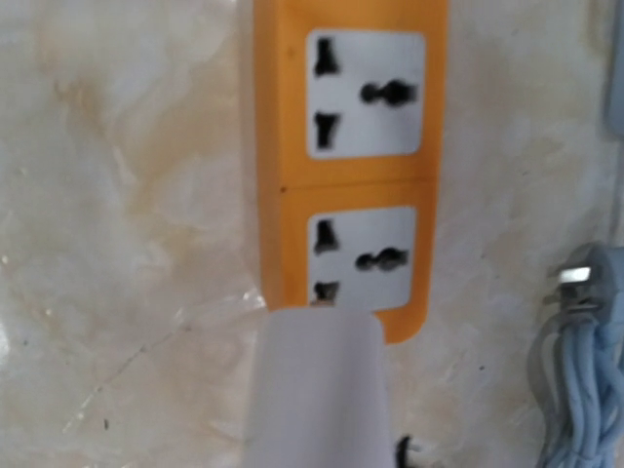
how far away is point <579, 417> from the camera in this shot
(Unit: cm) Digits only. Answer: 22.1
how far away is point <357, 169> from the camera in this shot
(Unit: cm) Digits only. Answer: 13.6
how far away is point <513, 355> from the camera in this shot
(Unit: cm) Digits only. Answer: 23.0
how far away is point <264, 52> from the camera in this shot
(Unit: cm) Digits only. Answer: 13.2
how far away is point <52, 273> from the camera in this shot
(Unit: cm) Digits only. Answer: 15.1
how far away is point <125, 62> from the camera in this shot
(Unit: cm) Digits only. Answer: 13.7
